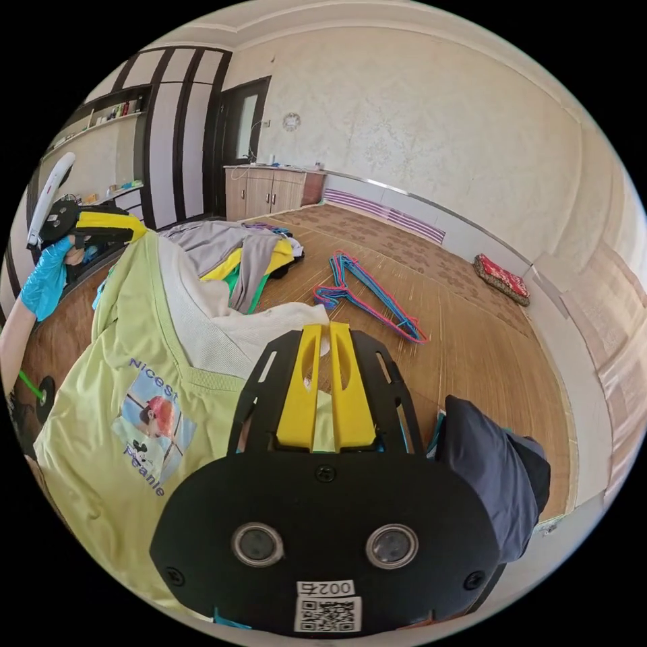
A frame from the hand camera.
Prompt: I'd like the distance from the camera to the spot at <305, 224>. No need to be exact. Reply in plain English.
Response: Around 1.3 m.

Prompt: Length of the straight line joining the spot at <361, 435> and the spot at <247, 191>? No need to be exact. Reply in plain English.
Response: I get 2.7 m.

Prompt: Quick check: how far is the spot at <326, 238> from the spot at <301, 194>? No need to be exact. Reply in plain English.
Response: Approximately 1.0 m.

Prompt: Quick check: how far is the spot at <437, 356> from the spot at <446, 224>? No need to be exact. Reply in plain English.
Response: It comes to 1.8 m.

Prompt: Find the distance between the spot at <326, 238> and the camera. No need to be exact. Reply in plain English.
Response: It's 1.1 m away.

